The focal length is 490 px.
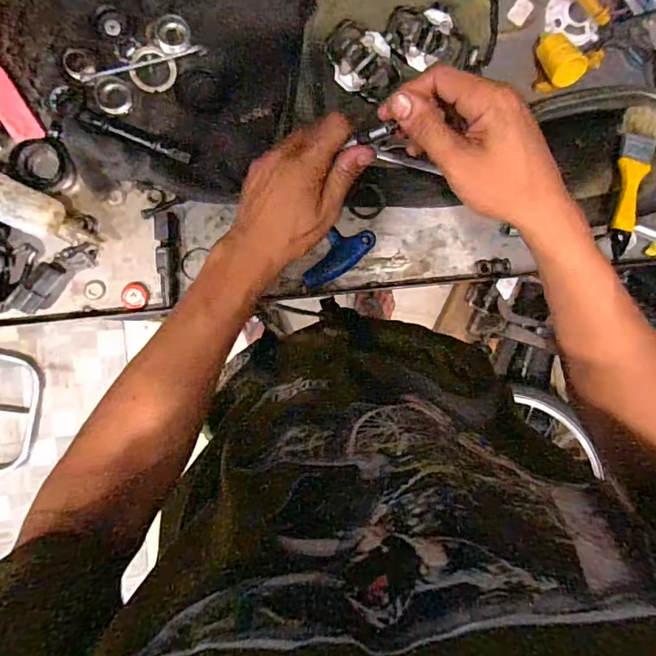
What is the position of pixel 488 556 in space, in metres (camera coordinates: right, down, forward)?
(0.072, 0.098, 0.225)

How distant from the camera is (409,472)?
287 mm

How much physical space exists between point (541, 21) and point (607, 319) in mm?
401

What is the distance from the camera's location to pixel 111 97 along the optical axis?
0.483m

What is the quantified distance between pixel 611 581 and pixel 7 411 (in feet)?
5.052

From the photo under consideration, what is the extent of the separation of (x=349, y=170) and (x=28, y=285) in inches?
13.71

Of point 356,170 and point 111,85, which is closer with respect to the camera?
point 356,170

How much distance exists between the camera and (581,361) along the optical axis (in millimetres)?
354

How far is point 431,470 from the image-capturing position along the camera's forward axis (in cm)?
28.2

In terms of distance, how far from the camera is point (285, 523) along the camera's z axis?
29.1 centimetres

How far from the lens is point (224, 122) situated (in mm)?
494

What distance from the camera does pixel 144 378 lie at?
14.72 inches

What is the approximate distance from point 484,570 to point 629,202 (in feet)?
1.485

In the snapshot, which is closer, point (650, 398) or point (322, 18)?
point (650, 398)

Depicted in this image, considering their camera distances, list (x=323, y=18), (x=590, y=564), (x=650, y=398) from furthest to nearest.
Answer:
(x=323, y=18)
(x=650, y=398)
(x=590, y=564)

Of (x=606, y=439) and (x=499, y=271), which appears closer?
(x=606, y=439)

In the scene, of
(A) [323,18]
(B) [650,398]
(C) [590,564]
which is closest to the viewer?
(C) [590,564]

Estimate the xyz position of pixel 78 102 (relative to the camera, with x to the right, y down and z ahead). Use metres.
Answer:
(-0.245, -0.225, 0.482)

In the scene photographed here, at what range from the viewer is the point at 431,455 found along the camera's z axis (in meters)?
0.298

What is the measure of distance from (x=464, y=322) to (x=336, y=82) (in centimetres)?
97.1

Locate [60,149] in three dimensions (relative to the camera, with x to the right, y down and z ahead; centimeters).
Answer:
(-25.9, -17.8, 48.3)

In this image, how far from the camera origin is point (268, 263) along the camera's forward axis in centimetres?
38.6

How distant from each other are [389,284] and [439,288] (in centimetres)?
99.0
